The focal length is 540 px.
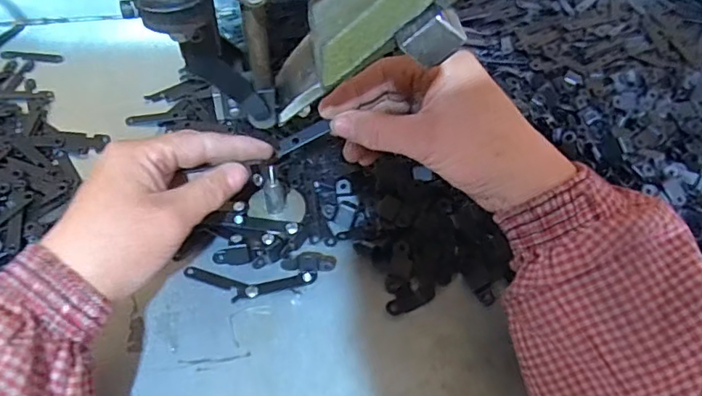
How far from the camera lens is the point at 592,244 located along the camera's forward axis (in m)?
0.267

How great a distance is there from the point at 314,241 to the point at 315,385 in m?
0.098

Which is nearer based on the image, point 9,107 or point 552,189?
point 552,189

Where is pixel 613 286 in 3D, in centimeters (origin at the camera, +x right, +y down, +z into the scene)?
(13.0, 4.4, 27.2)

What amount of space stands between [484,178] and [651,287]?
0.095 metres

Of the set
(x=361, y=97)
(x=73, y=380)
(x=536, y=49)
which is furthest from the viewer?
(x=536, y=49)

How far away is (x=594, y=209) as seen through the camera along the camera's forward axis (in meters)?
0.275

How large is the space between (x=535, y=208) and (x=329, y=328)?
14.6cm

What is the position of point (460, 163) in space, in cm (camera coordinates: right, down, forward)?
(5.8, -1.9, 28.8)

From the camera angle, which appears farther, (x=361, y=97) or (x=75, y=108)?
(x=75, y=108)

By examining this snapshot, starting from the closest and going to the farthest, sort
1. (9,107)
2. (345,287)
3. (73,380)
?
(73,380) < (345,287) < (9,107)

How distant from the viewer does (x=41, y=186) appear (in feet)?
1.249

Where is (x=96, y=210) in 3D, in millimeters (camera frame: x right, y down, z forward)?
(-125, 6, 261)

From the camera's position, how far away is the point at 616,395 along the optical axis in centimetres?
27.5

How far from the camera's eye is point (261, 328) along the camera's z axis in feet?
1.112

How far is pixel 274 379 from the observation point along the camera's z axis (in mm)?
321

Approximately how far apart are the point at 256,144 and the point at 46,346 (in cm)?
15.2

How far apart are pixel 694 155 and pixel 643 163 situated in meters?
0.047

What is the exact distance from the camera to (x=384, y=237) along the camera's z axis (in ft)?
1.201

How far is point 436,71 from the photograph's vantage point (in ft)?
0.961

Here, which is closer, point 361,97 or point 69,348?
point 69,348

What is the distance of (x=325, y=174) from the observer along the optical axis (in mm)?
399

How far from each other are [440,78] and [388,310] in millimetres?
149
